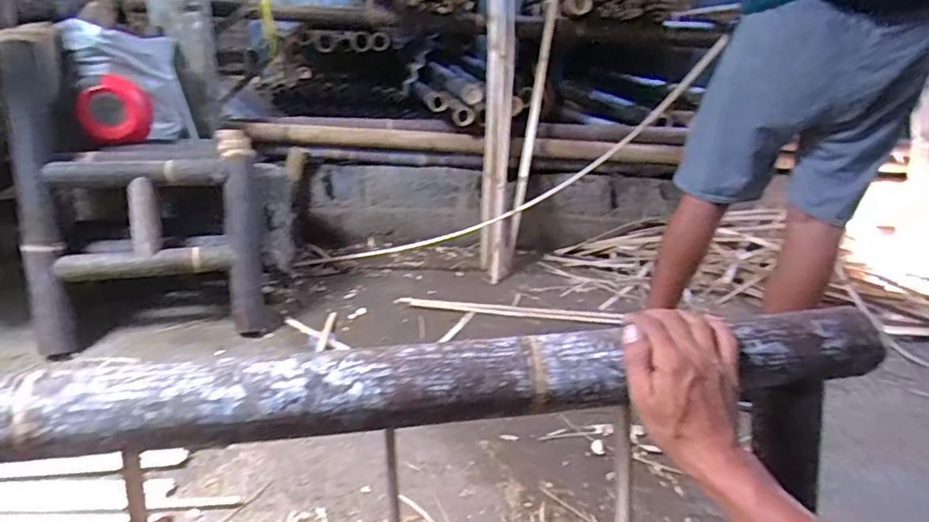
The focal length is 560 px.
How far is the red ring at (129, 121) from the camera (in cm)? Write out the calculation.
Edge pixels: (74, 109), (153, 109)
Real span ≈ 21.6 cm
Span in the image = 153 - 74 = 79 px
Distance from the camera = focal length · real span / span in the image = 560 · 21.6 / 79 = 153.1 cm
